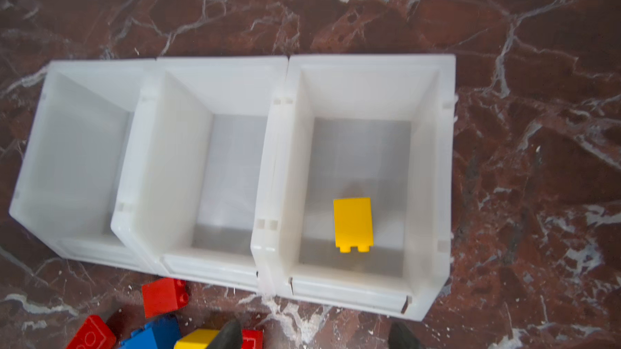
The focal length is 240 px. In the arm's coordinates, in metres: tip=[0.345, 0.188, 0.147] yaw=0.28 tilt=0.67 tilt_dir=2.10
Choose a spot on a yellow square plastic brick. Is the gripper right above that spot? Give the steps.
Yellow square plastic brick: pixel (354, 230)
Where the gripper would land: (333, 288)
Error right in the image ~ 0.018 m
Error up in the image ~ 0.043 m
Image right, in the arm's axes = (cos(yaw), sin(yaw)) = (cos(0.28), sin(0.28)) = (0.961, 0.276)
Image up, in the arm's axes = (-sin(yaw), cos(yaw)) = (-0.276, 0.961)
Move = error right * image right + error up * image up = 0.018 * (0.961, 0.276) + 0.043 * (-0.276, 0.961) = (0.005, 0.046) m
Target = tip + move = (0.345, 0.188) + (0.005, 0.046) = (0.350, 0.234) m
Length of the move = sqrt(0.005**2 + 0.046**2) = 0.046 m
Lined up (within 0.02 m)? 0.046 >= 0.02, so no
